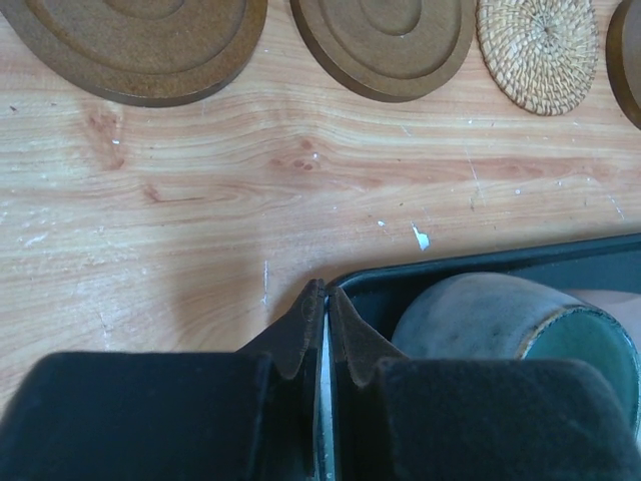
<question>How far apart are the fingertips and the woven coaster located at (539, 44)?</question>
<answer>228 mm</answer>
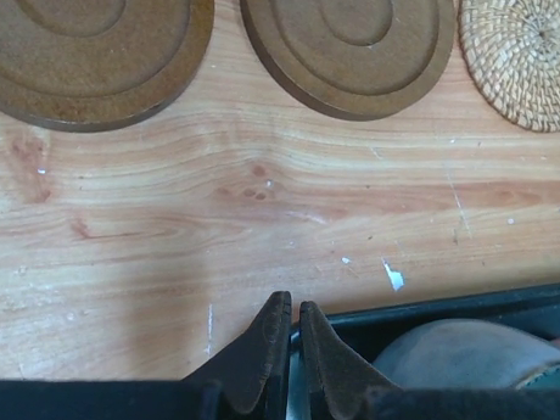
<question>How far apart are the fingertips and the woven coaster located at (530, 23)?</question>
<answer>228 mm</answer>
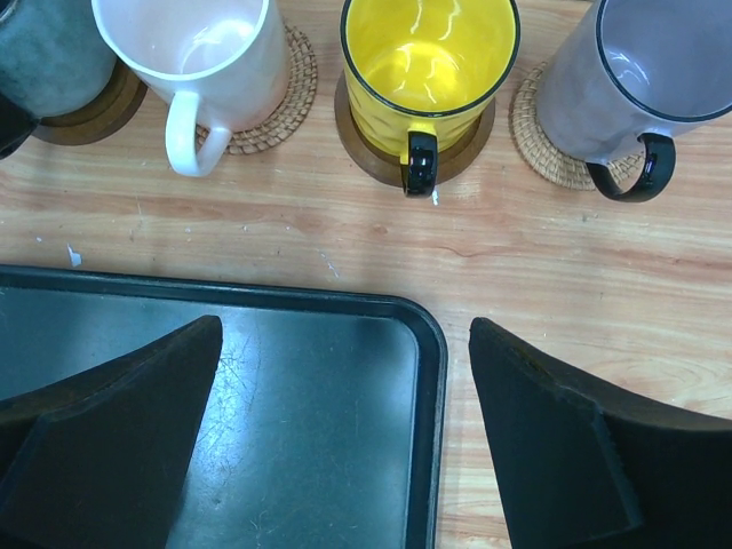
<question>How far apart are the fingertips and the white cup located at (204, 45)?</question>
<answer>247 mm</answer>
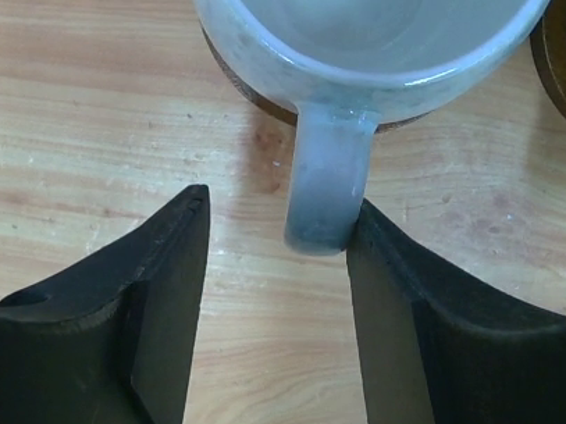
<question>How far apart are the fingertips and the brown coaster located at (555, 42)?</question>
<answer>120 mm</answer>
